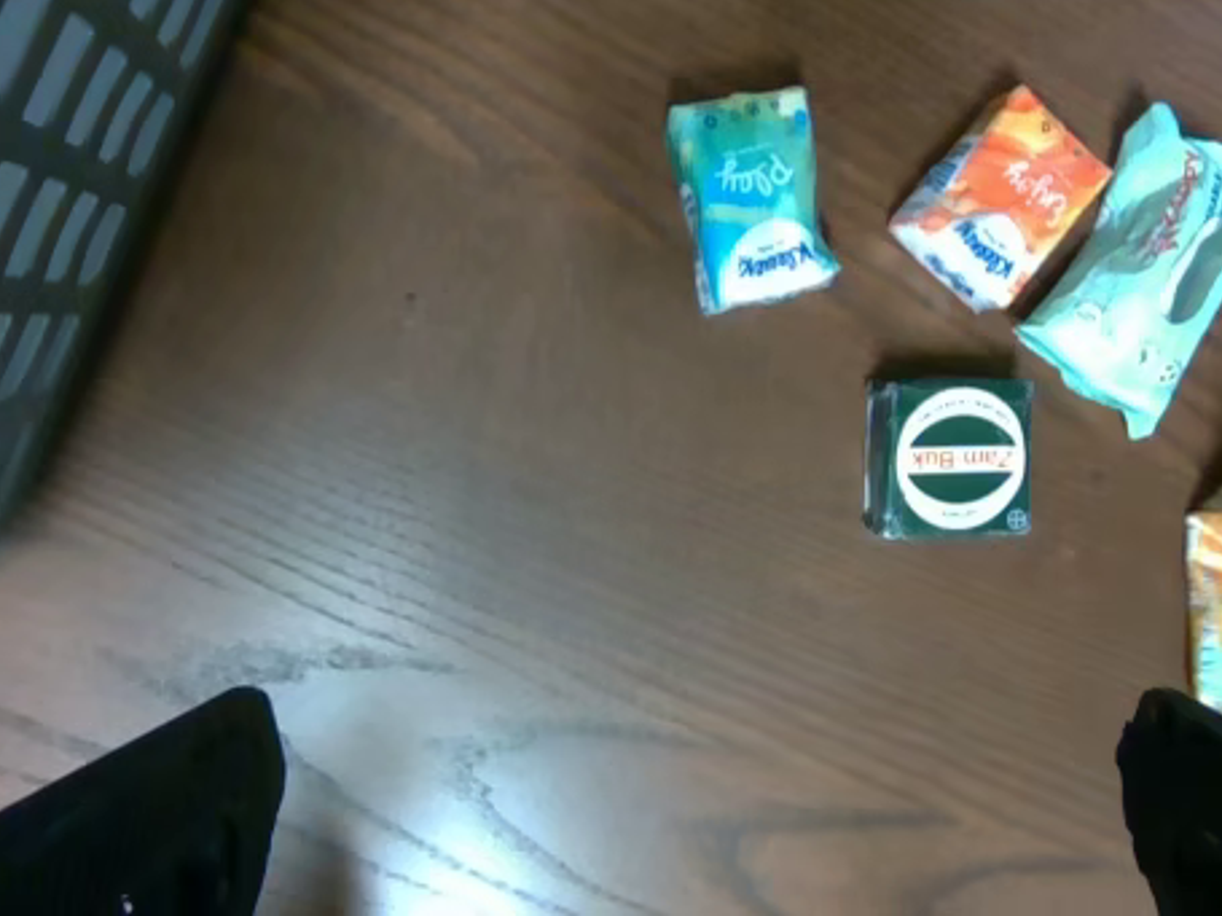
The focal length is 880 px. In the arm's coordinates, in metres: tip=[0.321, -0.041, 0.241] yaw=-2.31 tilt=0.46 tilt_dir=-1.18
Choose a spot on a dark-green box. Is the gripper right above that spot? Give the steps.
Dark-green box: at (946, 423)
Spot straight below the gripper: (558, 492)
Offset right in the image ≈ 0.147 m
Offset up in the image ≈ 0.029 m
Image right, in the arm's axes = (cos(yaw), sin(yaw)) = (cos(-2.31), sin(-2.31)) = (-0.674, -0.739)
Image up, in the arm's axes = (-sin(yaw), cos(yaw)) = (0.739, -0.674)
Move = offset right × image right + offset up × image up = 0.147 × (-0.674, -0.739) + 0.029 × (0.739, -0.674) = (-0.078, -0.128) m
New position = tip + move = (0.321, -0.041) + (-0.078, -0.128) = (0.243, -0.169) m
Distance to move = √((-0.078)² + (-0.128)²) = 0.150 m
Lined up (within 0.02 m)? 0.150 ≥ 0.02, so no
